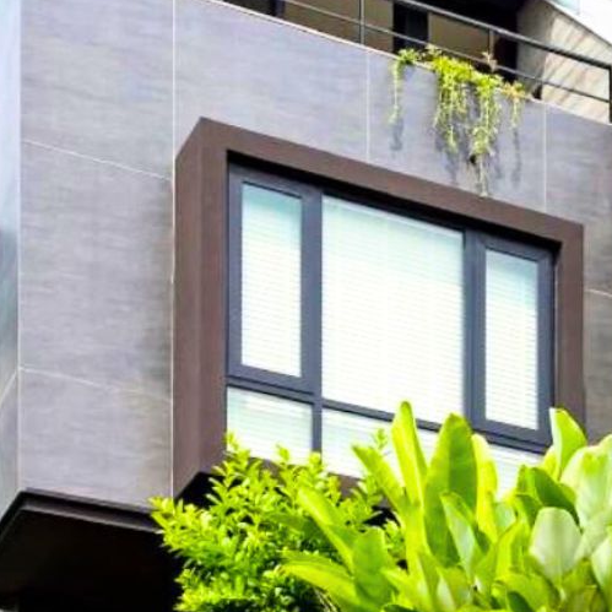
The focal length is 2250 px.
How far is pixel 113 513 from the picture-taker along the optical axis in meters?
13.0

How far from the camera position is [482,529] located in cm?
1083

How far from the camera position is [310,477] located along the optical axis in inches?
497

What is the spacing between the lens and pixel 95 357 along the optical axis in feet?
43.9

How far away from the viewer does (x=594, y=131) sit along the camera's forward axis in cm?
1553

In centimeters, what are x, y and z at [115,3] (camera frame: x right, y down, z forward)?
(-118, -187, 1406)

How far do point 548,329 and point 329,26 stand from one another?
148 inches

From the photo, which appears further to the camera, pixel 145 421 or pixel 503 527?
pixel 145 421

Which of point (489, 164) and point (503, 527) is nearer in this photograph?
point (503, 527)

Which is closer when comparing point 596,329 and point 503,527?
point 503,527

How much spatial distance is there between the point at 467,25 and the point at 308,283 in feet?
10.9

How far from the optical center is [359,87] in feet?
48.2

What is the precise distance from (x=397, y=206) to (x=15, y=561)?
3321mm

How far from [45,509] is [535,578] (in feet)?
11.3

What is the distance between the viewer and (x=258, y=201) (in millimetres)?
13863

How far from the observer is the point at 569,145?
1538cm

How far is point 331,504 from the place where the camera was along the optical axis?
11.8 m

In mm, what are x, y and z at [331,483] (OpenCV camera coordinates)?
(144, 996, 12575)

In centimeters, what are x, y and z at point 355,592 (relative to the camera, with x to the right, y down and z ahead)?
(24, 143, 1114)

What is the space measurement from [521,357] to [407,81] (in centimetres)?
196

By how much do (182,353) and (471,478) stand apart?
8.22ft
